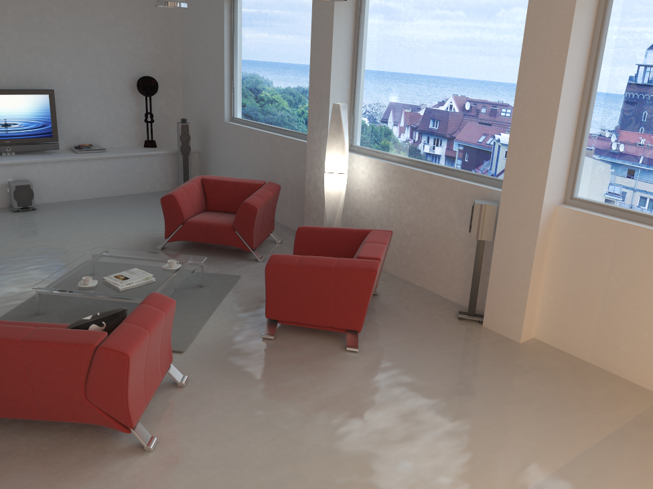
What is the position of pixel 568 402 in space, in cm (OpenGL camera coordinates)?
(173, -113, -424)

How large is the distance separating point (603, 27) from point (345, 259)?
2616 millimetres

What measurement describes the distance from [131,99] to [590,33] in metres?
7.25

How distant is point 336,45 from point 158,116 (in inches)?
177

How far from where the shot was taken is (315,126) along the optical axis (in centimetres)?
689

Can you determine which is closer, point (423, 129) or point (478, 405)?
point (478, 405)

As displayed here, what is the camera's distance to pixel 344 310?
4.82 meters

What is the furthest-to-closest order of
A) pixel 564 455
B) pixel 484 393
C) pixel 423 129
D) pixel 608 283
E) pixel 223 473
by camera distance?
pixel 423 129
pixel 608 283
pixel 484 393
pixel 564 455
pixel 223 473

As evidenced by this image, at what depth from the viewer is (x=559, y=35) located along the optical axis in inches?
172

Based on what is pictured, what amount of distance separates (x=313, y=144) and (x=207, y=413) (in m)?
3.88

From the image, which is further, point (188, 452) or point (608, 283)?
point (608, 283)

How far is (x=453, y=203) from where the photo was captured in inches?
224

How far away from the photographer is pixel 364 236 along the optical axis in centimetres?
556

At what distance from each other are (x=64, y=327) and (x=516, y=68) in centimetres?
413

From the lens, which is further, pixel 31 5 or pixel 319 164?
pixel 31 5

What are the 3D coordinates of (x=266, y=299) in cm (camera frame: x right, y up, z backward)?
(-50, -46, -495)

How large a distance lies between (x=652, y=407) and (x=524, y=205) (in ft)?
5.74

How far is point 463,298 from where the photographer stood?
577 cm

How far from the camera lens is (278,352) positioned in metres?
4.74

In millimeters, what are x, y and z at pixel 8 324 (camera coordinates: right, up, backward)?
(-2201, -551, -4124)

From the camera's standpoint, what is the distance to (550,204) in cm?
477

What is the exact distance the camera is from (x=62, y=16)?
860 centimetres

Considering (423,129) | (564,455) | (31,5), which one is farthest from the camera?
(31,5)
